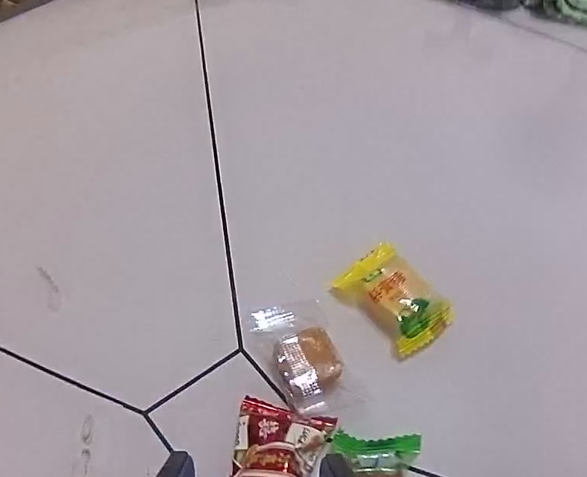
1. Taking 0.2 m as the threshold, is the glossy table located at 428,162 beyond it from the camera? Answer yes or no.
Yes.
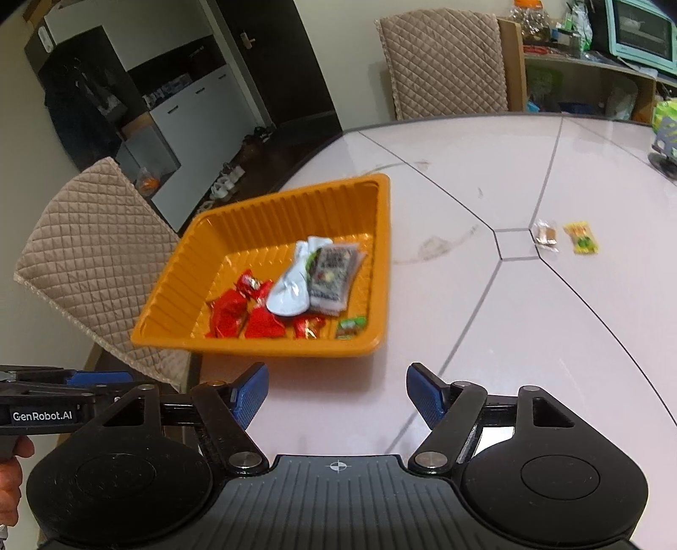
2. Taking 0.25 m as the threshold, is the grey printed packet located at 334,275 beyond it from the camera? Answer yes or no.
Yes.
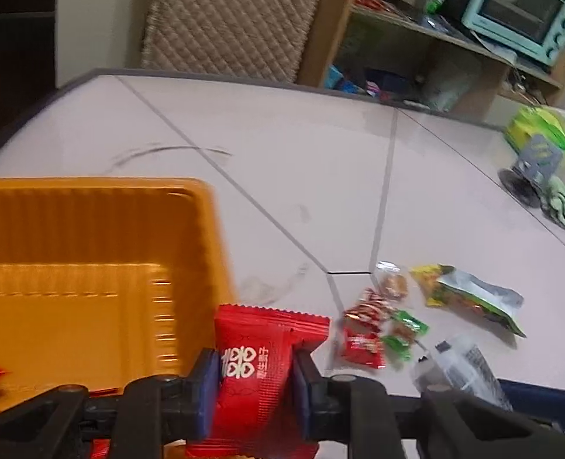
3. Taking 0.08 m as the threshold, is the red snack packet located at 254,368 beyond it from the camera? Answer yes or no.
Yes.
